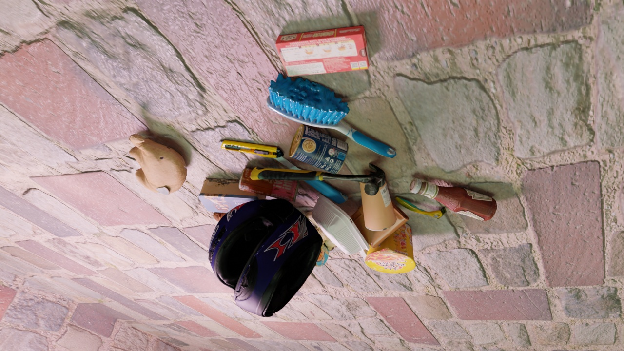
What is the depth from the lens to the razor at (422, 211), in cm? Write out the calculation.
Opposite edges: (395, 200), (446, 212)
True size parallel to the image plane ≈ 13.2 cm
Size in the image = √((446 - 395)² + (212 - 200)²) = 52 px
Focal length ≈ 450 px
Distance from the camera = focal length × true size / size in the image = 450 × 13.2 / 52 = 114.2 cm
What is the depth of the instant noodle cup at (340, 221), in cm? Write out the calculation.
Opposite edges: (317, 199), (367, 250)
True size parallel to the image plane ≈ 18.7 cm
Size in the image = √((367 - 317)² + (250 - 199)²) = 71 px
Distance from the camera = focal length × true size / size in the image = 450 × 18.7 / 71 = 118.5 cm
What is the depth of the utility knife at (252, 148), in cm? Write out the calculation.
Opposite edges: (221, 144), (283, 153)
True size parallel to the image plane ≈ 14.8 cm
Size in the image = √((283 - 221)² + (153 - 144)²) = 63 px
Distance from the camera = focal length × true size / size in the image = 450 × 14.8 / 63 = 105.7 cm
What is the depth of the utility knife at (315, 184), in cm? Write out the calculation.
Opposite edges: (274, 158), (345, 201)
True size parallel to the image plane ≈ 20.7 cm
Size in the image = √((345 - 274)² + (201 - 158)²) = 83 px
Distance from the camera = focal length × true size / size in the image = 450 × 20.7 / 83 = 112.2 cm
